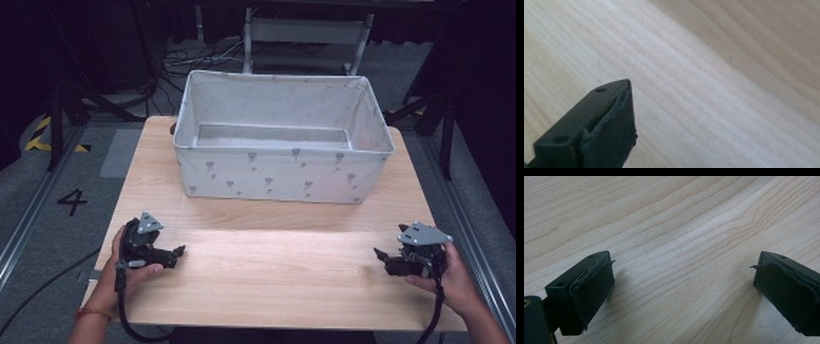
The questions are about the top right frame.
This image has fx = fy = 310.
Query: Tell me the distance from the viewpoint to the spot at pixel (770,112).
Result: 15.6 cm
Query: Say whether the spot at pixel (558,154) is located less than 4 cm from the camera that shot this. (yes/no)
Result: no
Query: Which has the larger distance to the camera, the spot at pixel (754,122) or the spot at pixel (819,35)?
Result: the spot at pixel (819,35)
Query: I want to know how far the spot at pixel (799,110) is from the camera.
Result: 15.9 cm
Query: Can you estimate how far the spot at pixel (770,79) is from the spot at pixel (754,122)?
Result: 2.8 cm
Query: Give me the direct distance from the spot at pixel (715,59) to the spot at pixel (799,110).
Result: 5.4 cm
